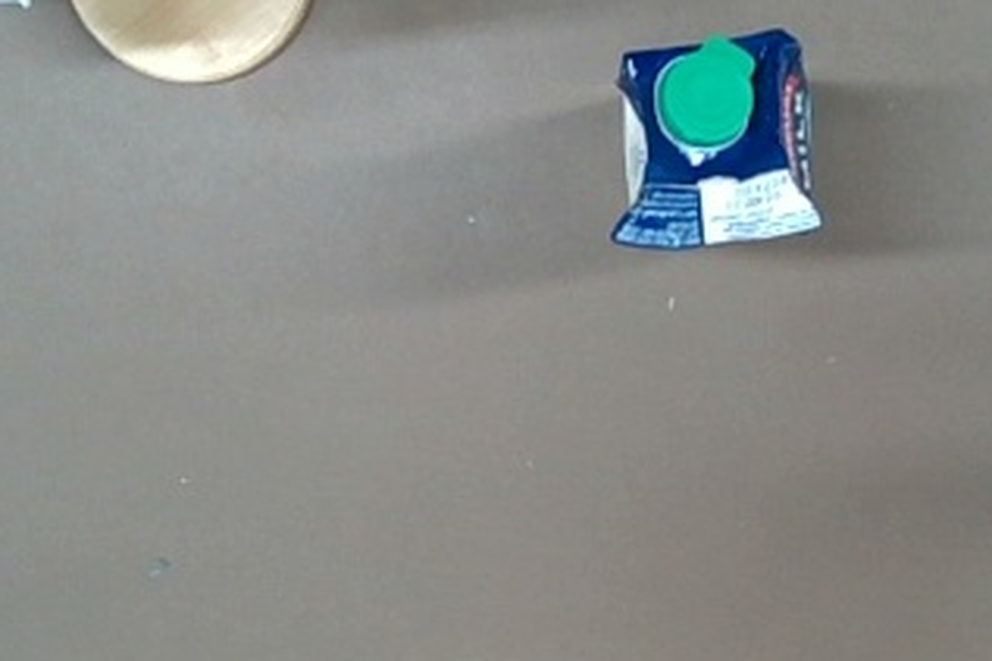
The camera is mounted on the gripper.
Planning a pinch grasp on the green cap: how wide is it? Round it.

about 3 cm

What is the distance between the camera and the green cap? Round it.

about 40 cm

